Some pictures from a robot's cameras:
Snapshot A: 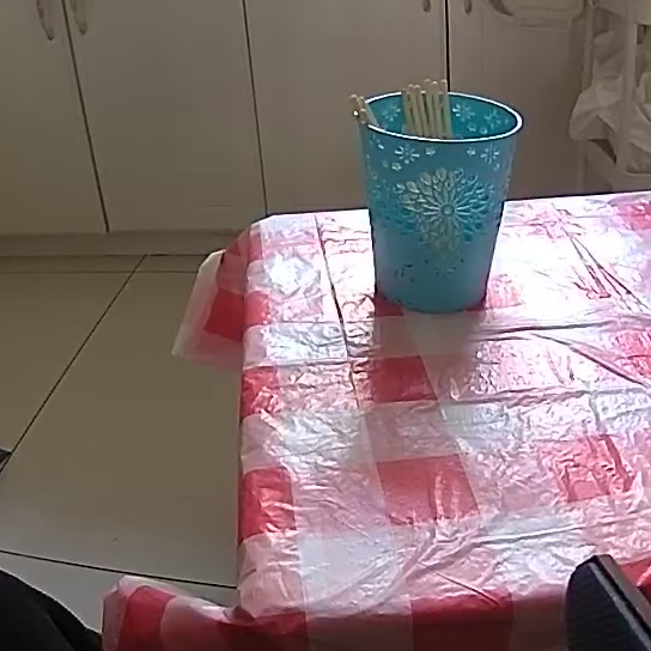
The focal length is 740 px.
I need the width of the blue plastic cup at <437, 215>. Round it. About 5 inches
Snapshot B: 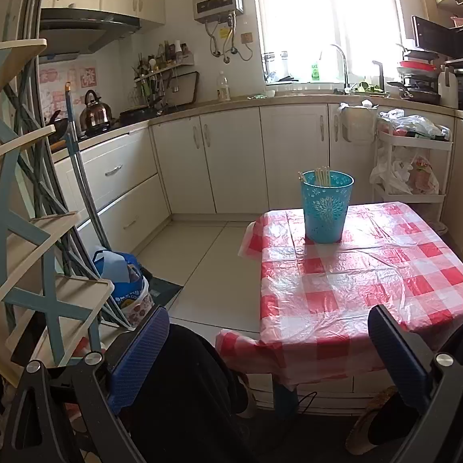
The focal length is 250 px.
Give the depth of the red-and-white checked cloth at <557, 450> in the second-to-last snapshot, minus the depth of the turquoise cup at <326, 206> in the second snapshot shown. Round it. -4 inches
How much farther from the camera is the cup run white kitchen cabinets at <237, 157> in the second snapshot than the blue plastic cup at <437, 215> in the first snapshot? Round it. 34 inches
